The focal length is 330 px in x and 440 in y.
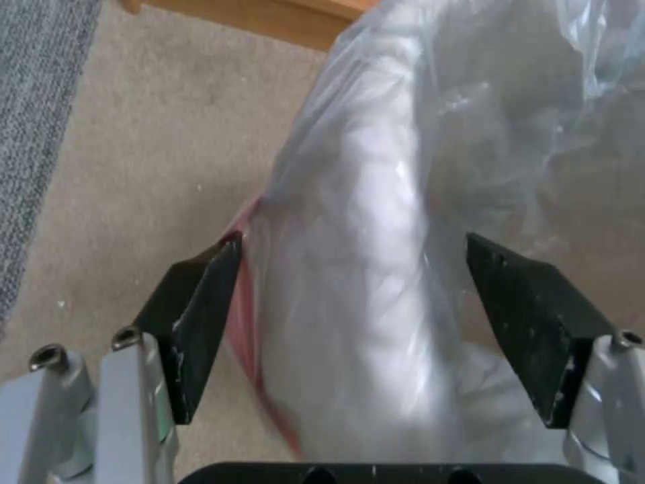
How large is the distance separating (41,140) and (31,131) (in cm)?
1.1

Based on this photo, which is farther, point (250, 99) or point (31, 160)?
point (250, 99)

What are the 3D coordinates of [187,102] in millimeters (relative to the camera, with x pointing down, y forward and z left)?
(-121, 376, 156)

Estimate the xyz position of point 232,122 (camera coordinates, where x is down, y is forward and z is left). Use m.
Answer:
(-0.105, 0.382, 0.106)

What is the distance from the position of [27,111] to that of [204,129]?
0.528 ft

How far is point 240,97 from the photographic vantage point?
394mm

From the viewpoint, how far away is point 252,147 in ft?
1.241

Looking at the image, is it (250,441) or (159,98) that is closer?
(250,441)

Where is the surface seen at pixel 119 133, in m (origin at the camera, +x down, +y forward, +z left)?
(-0.085, 0.339, 0.213)

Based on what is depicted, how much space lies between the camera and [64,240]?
0.952 feet

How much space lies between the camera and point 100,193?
12.26 inches

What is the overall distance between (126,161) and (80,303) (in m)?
0.113

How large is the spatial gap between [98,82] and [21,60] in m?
0.065

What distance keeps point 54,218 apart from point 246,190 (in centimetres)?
17.5

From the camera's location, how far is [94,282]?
28.8cm

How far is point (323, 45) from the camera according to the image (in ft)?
1.419

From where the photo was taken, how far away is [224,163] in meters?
0.363

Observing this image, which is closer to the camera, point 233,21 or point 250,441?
point 250,441

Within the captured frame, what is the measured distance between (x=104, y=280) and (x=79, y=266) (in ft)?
0.077

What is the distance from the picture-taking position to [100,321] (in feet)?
0.924

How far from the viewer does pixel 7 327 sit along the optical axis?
264 mm
